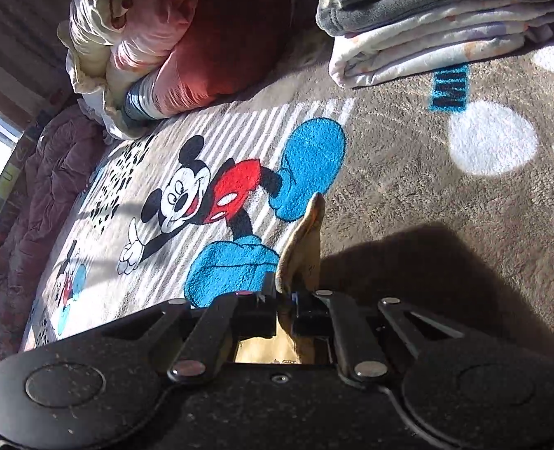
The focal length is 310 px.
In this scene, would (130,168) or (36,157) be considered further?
(36,157)

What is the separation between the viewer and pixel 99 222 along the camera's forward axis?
648mm

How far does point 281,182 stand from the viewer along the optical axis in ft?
0.947

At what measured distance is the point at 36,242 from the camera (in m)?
1.040

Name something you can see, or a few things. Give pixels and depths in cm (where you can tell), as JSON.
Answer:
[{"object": "blanket", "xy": [444, 210], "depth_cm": 17.2}, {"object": "purple quilt", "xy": [32, 198], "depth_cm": 113.4}, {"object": "yellow garment", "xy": [304, 239]}]

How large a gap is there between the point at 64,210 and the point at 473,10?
1.422 meters

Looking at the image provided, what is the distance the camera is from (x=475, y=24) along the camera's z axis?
0.582 feet

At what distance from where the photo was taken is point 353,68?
0.268 meters

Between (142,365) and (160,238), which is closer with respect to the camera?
(142,365)

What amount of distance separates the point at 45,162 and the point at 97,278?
105.0cm

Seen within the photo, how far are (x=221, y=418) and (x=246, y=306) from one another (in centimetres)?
6.0

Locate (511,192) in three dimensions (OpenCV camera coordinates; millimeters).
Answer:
(142, -17, 145)

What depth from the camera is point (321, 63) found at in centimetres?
35.0

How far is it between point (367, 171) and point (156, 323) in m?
0.189

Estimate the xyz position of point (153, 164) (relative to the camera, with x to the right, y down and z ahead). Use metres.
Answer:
(-0.240, -0.114, 0.552)

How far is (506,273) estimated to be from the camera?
0.432 ft

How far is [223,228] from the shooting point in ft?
1.028

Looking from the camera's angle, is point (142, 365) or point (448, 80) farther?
point (448, 80)
